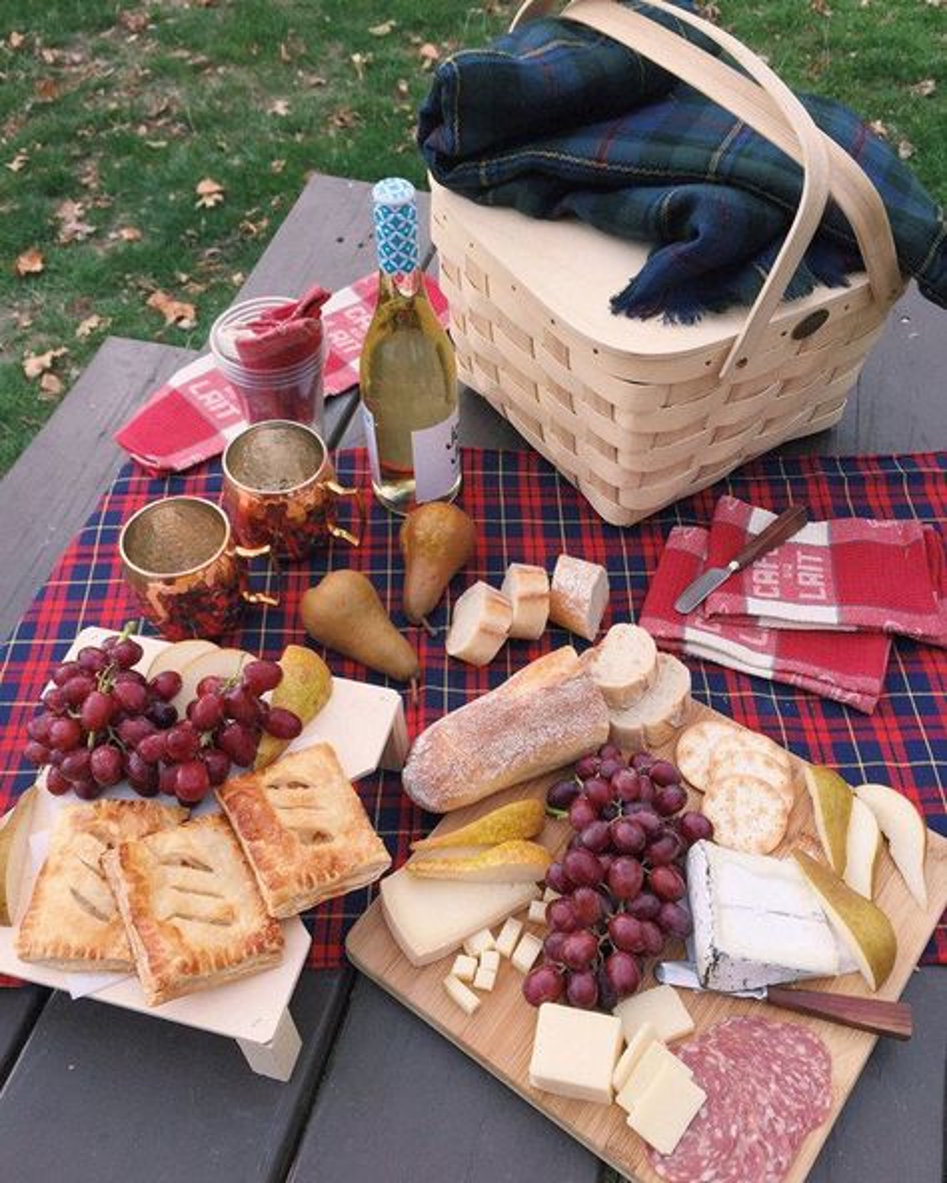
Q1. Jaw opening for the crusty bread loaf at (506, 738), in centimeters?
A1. About 6.5 cm

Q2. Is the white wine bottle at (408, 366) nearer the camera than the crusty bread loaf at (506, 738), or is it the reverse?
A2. The crusty bread loaf

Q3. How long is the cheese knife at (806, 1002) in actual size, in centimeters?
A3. About 16.6 cm

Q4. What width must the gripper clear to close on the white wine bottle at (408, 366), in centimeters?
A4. About 7.7 cm

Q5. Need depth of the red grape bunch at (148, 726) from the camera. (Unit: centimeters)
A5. About 101.9 cm

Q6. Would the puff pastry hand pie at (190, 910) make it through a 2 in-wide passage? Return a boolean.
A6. False

